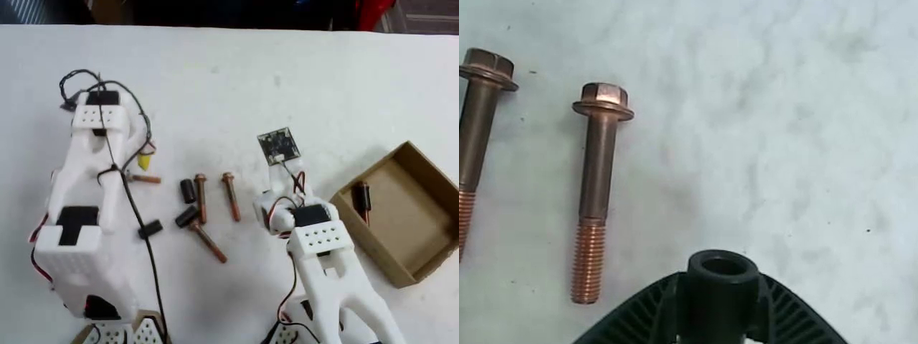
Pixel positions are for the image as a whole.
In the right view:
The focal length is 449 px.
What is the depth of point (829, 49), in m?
0.16
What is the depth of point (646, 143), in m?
0.16
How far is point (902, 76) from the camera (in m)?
0.16
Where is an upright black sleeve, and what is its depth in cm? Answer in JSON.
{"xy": [715, 319], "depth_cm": 11.7}
